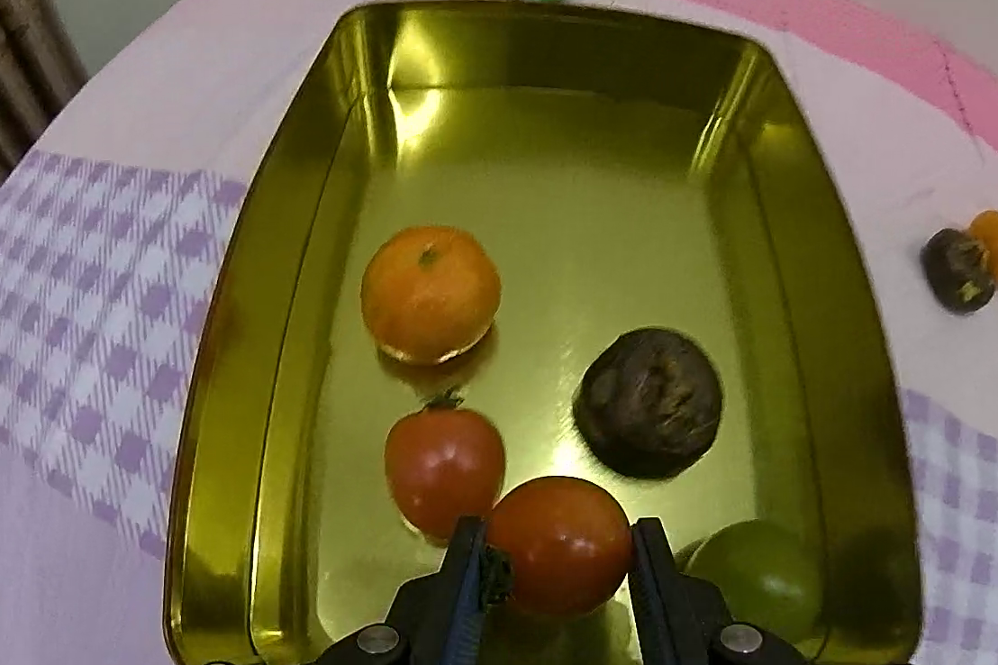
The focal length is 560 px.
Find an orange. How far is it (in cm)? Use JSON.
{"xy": [430, 285], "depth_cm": 14.5}
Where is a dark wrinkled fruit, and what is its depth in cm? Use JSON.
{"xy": [651, 399], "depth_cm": 14.8}
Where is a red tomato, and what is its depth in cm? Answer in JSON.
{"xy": [561, 529], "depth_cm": 10.4}
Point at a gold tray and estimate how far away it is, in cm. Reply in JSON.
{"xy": [636, 171], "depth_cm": 20.9}
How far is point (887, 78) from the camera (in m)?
0.286
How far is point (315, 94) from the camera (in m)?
0.158
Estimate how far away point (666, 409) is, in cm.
14.6
